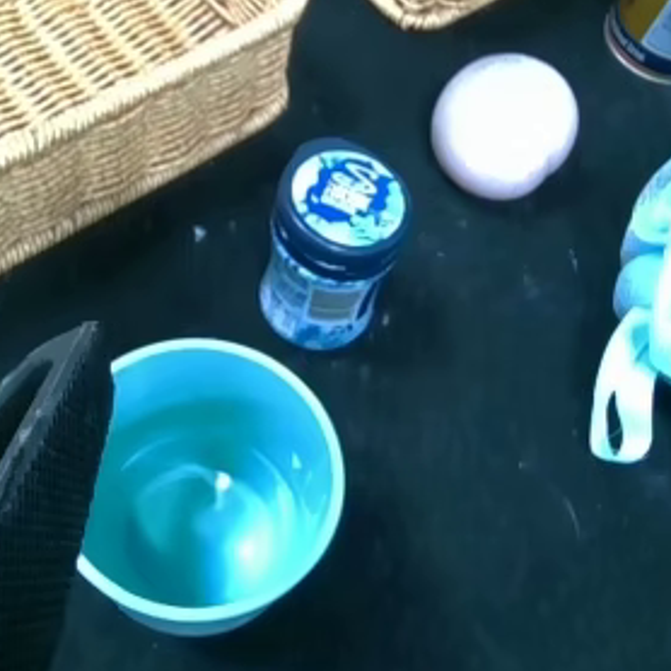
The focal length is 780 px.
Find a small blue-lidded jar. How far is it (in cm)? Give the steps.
Pixel: (341, 199)
Opposite edges: (271, 221), (387, 270)
Size in the image = √((387 - 271)² + (270 - 221)²) = 126 px
True size ≈ 4.4 cm
Depth = focal length × true size / size in the image = 780 × 4.4 / 126 = 27.2 cm
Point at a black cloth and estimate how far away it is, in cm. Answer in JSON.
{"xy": [529, 640], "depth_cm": 29.8}
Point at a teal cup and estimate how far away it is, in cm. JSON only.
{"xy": [218, 491], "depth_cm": 29.6}
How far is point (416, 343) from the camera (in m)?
0.343
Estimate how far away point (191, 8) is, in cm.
38.9
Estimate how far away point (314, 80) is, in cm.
39.5
